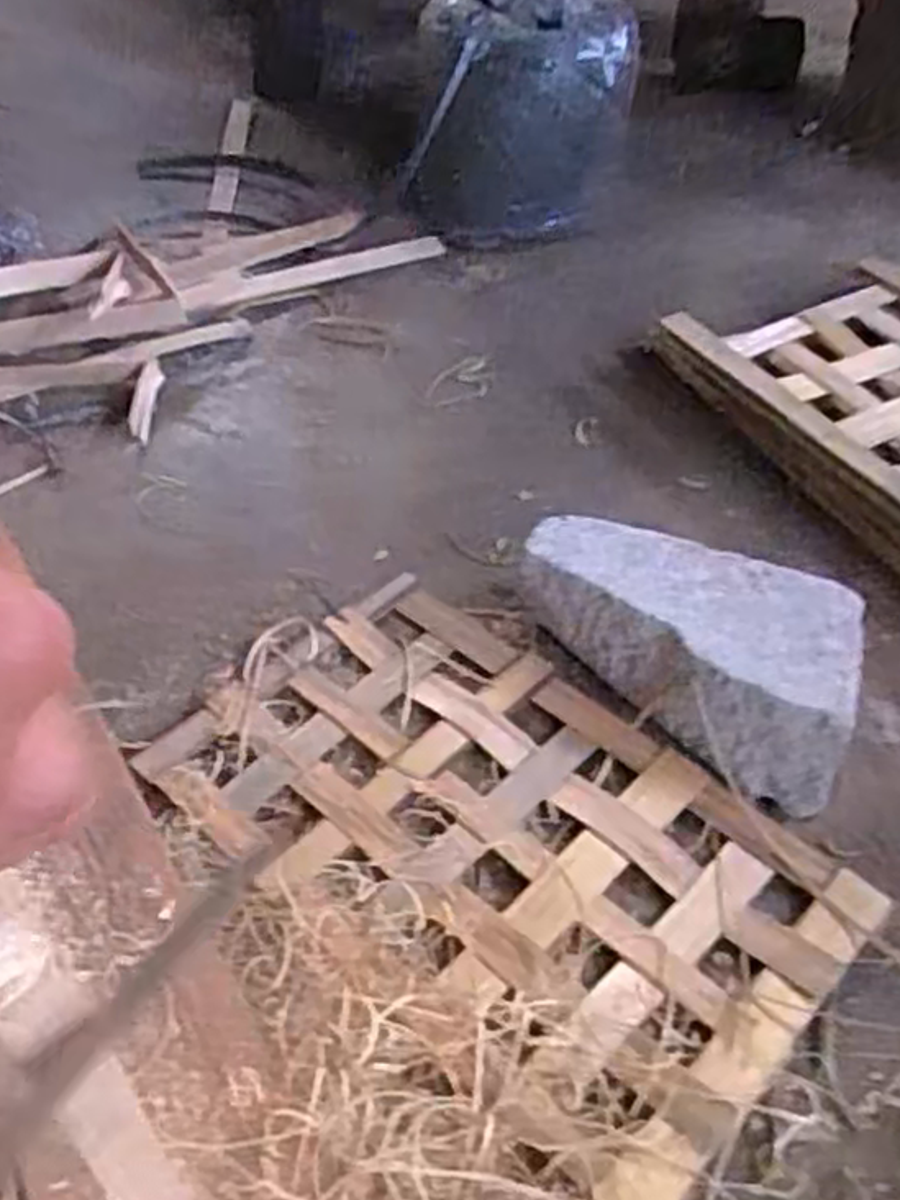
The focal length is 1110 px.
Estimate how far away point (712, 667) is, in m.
0.632
